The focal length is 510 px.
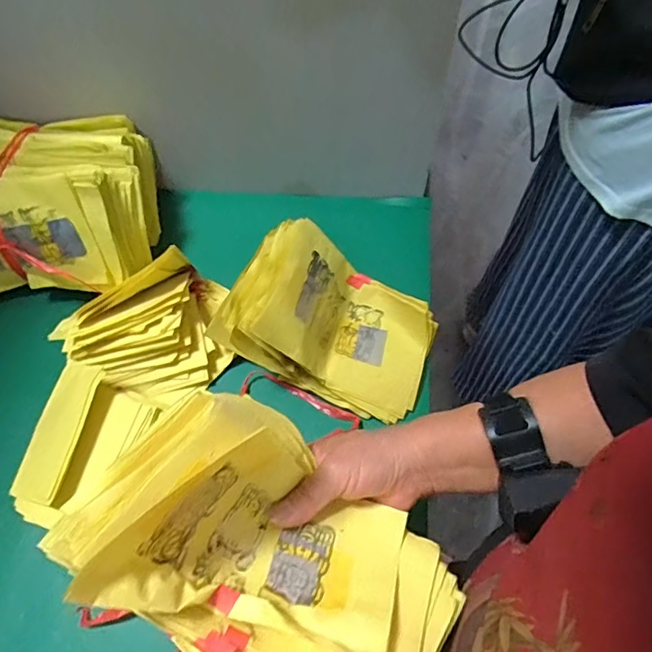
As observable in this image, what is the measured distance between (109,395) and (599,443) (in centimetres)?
44.2

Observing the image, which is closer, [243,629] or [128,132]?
[243,629]

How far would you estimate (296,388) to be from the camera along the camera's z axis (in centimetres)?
55.4

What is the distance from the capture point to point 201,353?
55.3 centimetres

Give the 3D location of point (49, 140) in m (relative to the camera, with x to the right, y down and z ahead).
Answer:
(-0.315, -0.211, 0.579)

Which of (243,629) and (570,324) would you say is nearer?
(243,629)

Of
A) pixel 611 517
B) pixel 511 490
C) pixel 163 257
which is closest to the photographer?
pixel 611 517

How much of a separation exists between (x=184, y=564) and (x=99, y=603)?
61 mm

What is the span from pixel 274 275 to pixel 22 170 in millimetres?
313

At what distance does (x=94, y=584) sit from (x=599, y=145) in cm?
66.4

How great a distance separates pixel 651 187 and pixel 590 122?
4.33 inches

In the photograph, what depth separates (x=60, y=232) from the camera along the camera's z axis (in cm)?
54.8

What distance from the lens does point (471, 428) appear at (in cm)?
37.0

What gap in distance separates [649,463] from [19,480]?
508 mm

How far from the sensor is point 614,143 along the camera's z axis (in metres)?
0.589

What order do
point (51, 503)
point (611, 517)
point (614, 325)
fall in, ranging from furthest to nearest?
point (614, 325)
point (51, 503)
point (611, 517)

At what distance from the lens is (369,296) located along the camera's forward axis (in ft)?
1.866

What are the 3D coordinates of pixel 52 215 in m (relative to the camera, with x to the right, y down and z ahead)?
(-0.290, -0.117, 0.541)

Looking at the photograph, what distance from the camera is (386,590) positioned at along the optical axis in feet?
1.109

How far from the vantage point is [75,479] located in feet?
1.553

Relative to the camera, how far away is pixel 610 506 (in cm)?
21.0

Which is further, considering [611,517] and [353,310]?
[353,310]

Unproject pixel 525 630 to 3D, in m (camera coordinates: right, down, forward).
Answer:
(0.098, 0.149, 0.249)
